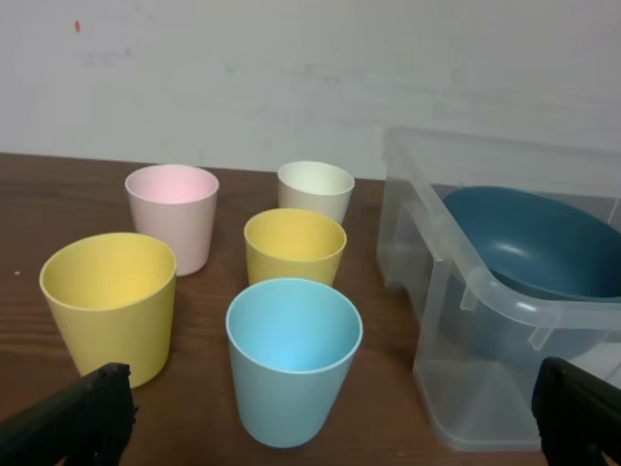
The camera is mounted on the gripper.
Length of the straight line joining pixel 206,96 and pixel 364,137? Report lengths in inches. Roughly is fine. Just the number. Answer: 9
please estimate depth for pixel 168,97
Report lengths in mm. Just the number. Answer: 546
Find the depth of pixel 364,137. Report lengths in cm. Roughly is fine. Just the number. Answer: 60
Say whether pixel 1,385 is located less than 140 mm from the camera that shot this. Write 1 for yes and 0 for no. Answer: 0
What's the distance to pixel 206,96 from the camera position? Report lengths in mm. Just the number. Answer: 550
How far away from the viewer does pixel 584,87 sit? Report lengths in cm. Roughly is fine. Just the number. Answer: 58
